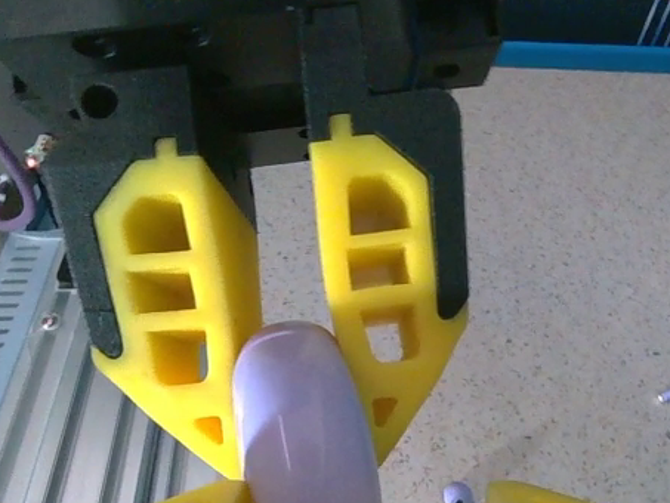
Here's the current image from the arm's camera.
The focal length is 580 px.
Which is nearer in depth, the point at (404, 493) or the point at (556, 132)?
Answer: The point at (404, 493)
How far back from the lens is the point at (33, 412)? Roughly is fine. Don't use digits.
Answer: Thirty-five centimetres
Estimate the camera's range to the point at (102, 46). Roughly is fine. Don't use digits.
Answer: Eleven centimetres
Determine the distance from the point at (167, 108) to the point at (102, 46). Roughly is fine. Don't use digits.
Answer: Two centimetres
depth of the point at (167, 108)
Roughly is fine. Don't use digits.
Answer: Ten centimetres
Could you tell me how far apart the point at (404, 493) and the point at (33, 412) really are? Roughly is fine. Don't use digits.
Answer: Twenty-three centimetres
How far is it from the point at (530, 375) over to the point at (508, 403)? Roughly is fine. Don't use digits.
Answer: Three centimetres
